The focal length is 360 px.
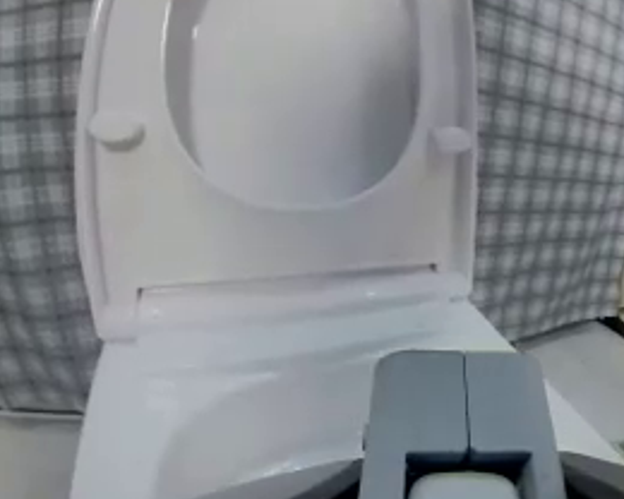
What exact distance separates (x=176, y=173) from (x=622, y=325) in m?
1.326

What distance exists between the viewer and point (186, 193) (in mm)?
307

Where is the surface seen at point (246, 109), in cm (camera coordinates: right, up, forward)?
(-6.7, 13.3, 35.0)

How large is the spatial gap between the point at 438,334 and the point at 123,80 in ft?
1.136

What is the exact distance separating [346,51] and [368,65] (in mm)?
27

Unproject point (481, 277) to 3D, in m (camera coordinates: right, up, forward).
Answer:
(0.377, -0.062, 0.754)

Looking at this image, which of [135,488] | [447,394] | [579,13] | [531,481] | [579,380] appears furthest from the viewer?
[579,380]

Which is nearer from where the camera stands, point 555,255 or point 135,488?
point 135,488

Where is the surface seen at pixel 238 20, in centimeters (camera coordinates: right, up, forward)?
(-8.0, 21.6, 33.0)

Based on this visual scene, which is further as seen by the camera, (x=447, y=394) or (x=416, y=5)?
(x=416, y=5)

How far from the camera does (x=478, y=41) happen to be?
1.827 ft

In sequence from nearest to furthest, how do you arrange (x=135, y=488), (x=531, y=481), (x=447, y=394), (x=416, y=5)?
(x=531, y=481) < (x=447, y=394) < (x=135, y=488) < (x=416, y=5)

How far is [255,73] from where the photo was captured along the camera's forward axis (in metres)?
0.345

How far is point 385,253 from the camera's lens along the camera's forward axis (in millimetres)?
358

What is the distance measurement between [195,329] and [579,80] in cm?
86.7

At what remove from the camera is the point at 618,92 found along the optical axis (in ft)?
2.122

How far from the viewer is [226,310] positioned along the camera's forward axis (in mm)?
325

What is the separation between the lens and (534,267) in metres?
0.784

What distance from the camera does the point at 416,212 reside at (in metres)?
0.353

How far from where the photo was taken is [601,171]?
2.375 ft

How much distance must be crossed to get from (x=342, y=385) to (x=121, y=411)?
174mm

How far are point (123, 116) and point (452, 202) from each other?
1.013 feet

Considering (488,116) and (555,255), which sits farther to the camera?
(555,255)
